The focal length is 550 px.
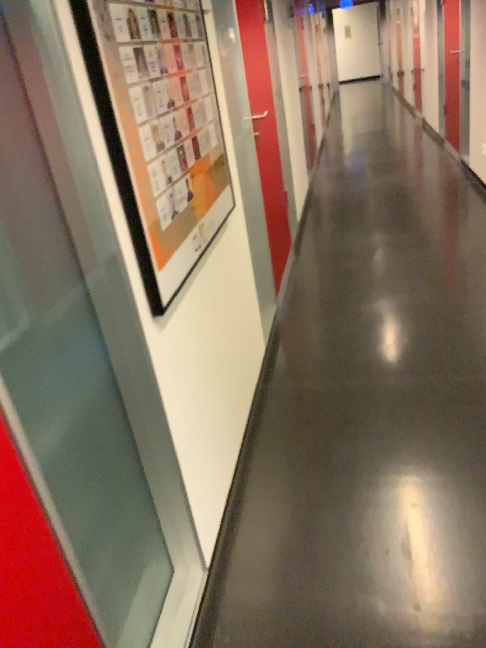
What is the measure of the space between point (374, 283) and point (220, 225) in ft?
5.44

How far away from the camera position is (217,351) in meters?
1.80

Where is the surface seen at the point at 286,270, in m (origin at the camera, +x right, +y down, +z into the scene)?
(0.29, -0.30, 3.58)

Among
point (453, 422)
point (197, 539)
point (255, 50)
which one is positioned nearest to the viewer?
point (197, 539)

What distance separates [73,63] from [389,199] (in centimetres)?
420

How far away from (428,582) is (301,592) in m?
0.34

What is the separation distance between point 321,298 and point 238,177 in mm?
1102

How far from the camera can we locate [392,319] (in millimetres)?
2836

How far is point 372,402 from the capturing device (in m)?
2.22

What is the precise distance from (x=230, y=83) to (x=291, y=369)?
1.26 metres

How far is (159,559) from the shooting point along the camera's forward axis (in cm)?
144

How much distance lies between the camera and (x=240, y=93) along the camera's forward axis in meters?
2.45

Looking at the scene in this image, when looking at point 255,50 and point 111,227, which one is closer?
point 111,227

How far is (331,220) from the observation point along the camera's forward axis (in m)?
4.52

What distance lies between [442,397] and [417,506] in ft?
1.99

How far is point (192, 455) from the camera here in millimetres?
1523

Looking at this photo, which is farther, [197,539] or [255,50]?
[255,50]

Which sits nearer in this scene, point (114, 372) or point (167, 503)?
point (114, 372)

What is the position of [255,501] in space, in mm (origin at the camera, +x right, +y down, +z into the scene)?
(46, 614, 1819)

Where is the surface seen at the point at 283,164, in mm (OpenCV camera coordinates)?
(309, -1130, 4047)

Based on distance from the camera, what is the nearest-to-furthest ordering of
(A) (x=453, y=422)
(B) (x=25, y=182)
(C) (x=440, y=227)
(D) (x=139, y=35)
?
1. (B) (x=25, y=182)
2. (D) (x=139, y=35)
3. (A) (x=453, y=422)
4. (C) (x=440, y=227)

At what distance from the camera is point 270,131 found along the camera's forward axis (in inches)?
123

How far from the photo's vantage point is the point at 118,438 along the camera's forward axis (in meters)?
1.28
